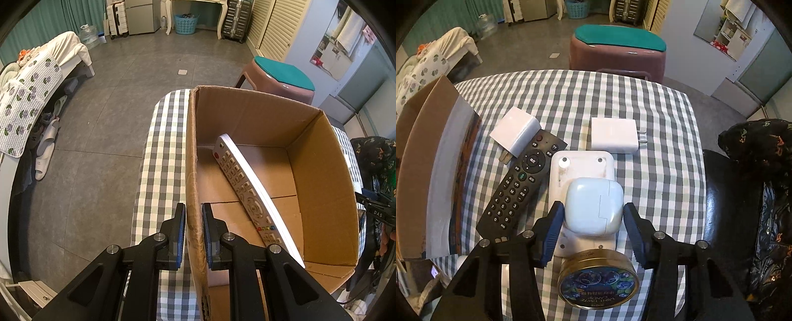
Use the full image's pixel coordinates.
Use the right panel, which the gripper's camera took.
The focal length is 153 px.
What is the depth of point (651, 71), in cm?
39.9
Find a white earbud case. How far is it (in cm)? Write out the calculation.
Position in the image: (594, 205)
Edge pixels: (564, 205), (623, 208)
Span in pixels = √((623 − 564)² + (208 − 205)²) = 59 px
Actual span ≈ 4.7 cm
Depth = focal length × actual span / span in pixels = 153 × 4.7 / 59 = 12.2 cm
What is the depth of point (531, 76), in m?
0.22
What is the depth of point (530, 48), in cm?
103.5
